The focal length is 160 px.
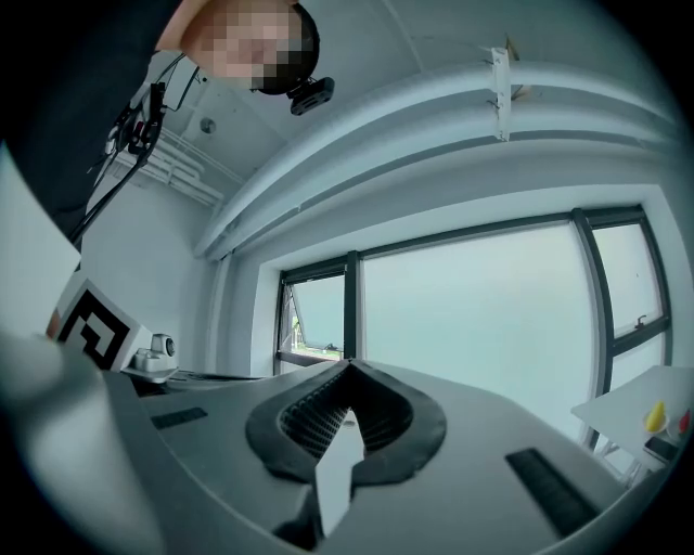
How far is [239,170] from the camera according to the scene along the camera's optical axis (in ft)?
6.114

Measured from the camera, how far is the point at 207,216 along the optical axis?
179.4 cm

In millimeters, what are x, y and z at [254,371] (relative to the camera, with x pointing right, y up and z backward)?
(-848, -849, -1226)

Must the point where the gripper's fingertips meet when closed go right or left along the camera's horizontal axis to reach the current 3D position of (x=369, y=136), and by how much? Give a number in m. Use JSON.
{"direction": "right", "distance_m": 0.101}

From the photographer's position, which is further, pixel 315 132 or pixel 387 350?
pixel 387 350

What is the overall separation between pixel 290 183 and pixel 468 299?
4.189 ft

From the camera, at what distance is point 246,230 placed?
47.73 inches

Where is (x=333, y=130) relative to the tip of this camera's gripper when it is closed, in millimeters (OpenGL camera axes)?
(-58, 657, -437)

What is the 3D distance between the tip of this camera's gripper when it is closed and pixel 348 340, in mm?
1049

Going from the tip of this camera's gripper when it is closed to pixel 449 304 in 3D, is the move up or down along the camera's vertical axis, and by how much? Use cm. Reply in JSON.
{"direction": "down", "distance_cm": 11.2}

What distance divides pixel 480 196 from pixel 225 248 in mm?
2133

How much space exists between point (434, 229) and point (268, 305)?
1535 millimetres

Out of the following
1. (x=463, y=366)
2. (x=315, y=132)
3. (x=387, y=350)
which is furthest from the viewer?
(x=387, y=350)

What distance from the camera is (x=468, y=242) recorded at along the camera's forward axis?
890 millimetres

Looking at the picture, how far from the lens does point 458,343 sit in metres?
0.804

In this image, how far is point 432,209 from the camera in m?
0.732

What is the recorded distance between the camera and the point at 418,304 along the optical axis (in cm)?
98.4

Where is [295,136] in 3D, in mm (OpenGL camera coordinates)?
(-624, 1637, -1511)

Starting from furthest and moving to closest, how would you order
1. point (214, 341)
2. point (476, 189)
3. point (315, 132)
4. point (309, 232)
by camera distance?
1. point (214, 341)
2. point (309, 232)
3. point (476, 189)
4. point (315, 132)

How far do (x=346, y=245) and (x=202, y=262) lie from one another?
6.513ft

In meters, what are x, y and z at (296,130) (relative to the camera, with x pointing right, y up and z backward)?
(-0.595, 1.655, -1.445)

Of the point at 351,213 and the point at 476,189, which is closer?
the point at 476,189

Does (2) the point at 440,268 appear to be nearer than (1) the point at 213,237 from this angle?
Yes

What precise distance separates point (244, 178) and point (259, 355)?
2.443 meters

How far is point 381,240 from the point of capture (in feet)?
3.492

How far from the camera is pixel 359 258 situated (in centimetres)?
123.4

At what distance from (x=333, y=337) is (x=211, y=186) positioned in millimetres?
2501
